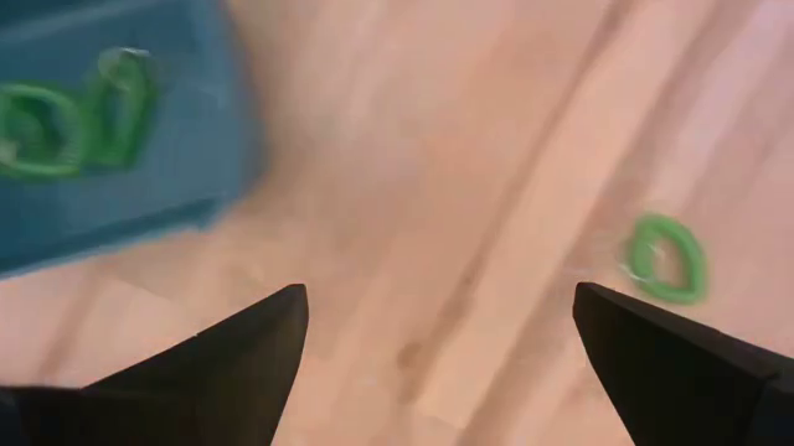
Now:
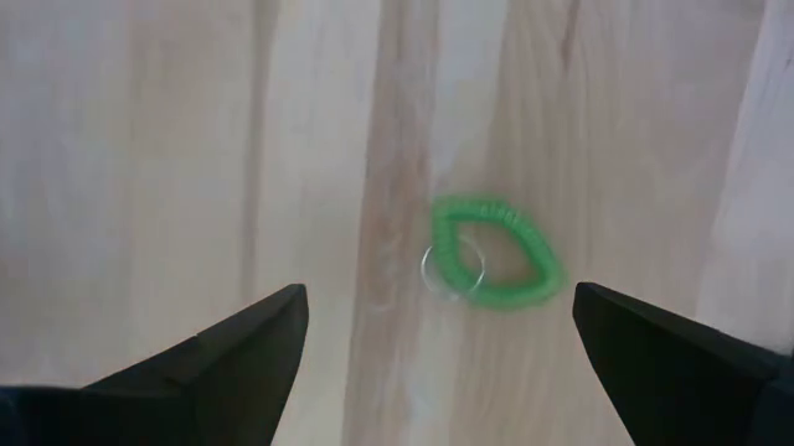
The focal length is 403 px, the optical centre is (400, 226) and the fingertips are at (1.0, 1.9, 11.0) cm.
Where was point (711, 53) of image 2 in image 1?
out of view
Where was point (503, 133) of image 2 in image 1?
[702, 190]
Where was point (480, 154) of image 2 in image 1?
[683, 197]
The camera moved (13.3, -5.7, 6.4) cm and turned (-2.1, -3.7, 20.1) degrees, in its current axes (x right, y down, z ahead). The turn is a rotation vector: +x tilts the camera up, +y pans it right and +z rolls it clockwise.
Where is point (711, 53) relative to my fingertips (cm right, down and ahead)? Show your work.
Match in image 1: out of view, so can't triangulate
Estimated depth ≈ 15.0 cm
Right of the camera ≈ 11.8 cm
Down from the camera ≈ -6.5 cm
From the fingertips = (right, down, depth) - fingertips = (11.8, -6.5, 15.0) - (1.0, 1.9, 11.0) = (10.8, -8.4, 4.0) cm
Between the fingers? no
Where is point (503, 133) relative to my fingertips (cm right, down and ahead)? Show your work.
Match in image 1: (702, 190)
Lens distortion: small
Corrected for the turn = (702, 190) rotated by (2.1, 3.7, -20.1) degrees = (711, 60)
Shift in x = 711 - 503 = 208 px
Pixels from centre = 711 - 400 = 311 px
Depth = (focal length · move right - pixels from centre · move ahead) / shift = (403 · 13.3 - 311 · 6.4) / 208 = (5359.9 - 1990.4) / 208 = 3369.5 / 208 = 16.2 cm
Right of the camera = (x - centre x) · depth / focal length = (503 - 400) · 16.2 / 403 = 4.1 cm
Down from the camera = (y - centre y) · depth / focal length = (133 - 226) · 16.2 / 403 = -3.7 cm
From the fingertips = (right, down, depth) - fingertips = (4.1, -3.7, 16.2) - (1.0, 1.9, 11.0) = (3.1, -5.6, 5.2) cm
Between the fingers? no
